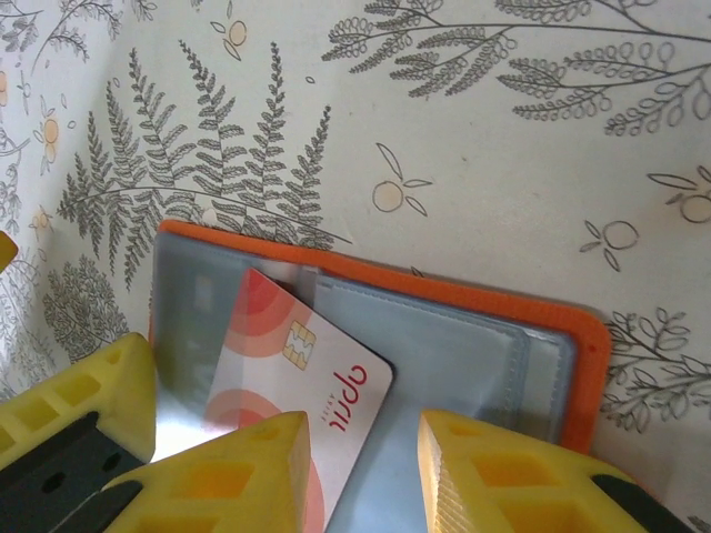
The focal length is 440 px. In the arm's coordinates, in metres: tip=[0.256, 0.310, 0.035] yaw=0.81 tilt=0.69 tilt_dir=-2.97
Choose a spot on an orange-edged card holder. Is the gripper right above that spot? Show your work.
Orange-edged card holder: at (489, 305)
Spot straight below the gripper: (402, 405)
Error right in the picture ≈ 0.021 m
Error up in the picture ≈ 0.027 m
Picture right, in the arm's axes = (cos(yaw), sin(yaw)) = (cos(0.81), sin(0.81)) = (0.689, 0.724)
Picture up, in the arm's axes = (-sin(yaw), cos(yaw)) = (-0.724, 0.689)
Move = error right × picture right + error up × picture up = 0.021 × (0.689, 0.724) + 0.027 × (-0.724, 0.689) = (-0.005, 0.034) m
Target = tip + move = (0.256, 0.310) + (-0.005, 0.034) = (0.251, 0.344) m
Length of the move = √((-0.005)² + 0.034²) = 0.034 m
Lined up (within 0.02 m)? 0.034 ≥ 0.02, so no
